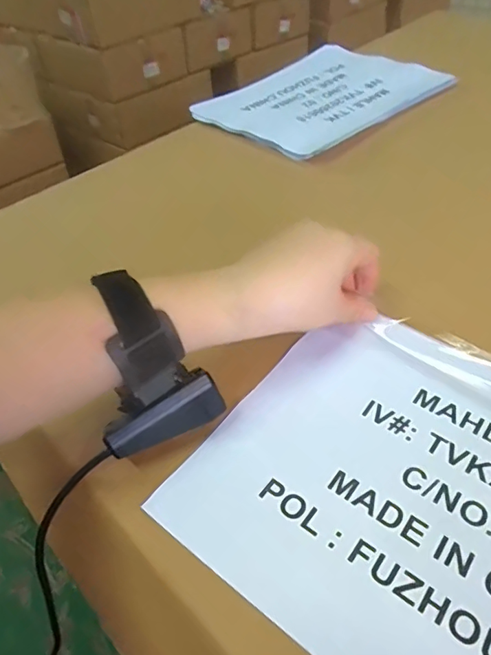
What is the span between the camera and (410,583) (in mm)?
242

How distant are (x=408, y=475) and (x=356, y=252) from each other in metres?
0.139

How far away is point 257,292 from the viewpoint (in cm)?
27.6

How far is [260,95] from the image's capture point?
0.671 m

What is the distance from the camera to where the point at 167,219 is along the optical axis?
2.158 ft

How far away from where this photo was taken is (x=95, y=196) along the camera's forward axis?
0.607m

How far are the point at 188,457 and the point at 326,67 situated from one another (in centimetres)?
64.0

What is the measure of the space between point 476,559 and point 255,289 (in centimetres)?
17.8

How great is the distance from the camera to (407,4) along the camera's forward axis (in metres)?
2.395

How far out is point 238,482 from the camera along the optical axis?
0.930 ft

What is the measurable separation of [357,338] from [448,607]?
0.174m

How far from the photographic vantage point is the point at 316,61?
74.0 centimetres

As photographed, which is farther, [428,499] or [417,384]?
[417,384]

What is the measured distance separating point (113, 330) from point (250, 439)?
112 millimetres

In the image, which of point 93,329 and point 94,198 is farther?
point 94,198

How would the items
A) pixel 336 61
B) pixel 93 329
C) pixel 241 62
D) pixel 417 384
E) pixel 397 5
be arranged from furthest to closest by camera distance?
pixel 397 5, pixel 241 62, pixel 336 61, pixel 417 384, pixel 93 329

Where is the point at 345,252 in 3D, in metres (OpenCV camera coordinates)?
(0.063, -0.047, 0.310)

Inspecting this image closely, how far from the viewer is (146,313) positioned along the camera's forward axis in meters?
0.252

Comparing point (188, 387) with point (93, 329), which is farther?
point (188, 387)

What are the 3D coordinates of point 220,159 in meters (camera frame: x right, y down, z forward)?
(-0.033, -0.218, 0.643)

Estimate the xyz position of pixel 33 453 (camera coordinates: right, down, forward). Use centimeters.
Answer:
(-16.5, 9.8, 38.3)

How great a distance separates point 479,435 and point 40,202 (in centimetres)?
50.2

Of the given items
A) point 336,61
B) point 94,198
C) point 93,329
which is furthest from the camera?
point 336,61
